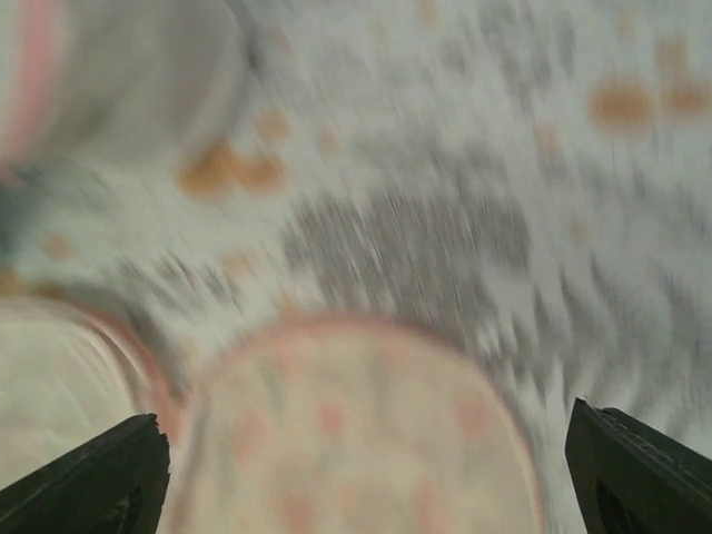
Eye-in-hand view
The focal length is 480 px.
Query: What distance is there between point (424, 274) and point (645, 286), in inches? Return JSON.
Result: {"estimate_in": 5}
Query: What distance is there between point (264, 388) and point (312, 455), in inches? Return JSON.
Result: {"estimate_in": 2}
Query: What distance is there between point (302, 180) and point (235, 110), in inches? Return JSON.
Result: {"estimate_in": 3}
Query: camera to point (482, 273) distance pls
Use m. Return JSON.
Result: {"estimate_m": 0.28}
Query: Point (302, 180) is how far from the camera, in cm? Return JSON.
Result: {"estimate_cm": 33}
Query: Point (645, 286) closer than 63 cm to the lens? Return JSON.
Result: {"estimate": true}
